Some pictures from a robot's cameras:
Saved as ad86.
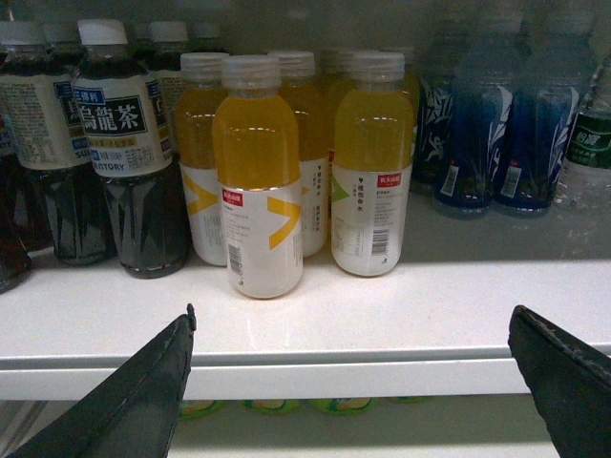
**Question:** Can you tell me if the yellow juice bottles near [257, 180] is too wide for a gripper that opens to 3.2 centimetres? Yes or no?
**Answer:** Yes

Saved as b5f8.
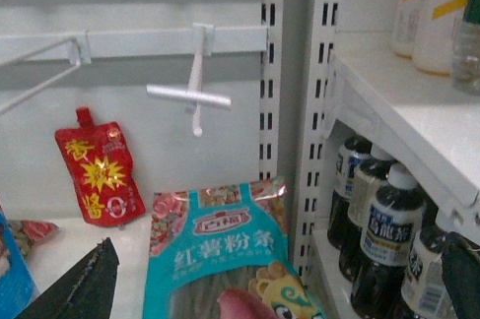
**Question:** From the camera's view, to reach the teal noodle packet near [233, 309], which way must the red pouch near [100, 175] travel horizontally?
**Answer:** Right

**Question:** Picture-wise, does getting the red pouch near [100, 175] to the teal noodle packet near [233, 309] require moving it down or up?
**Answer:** Down

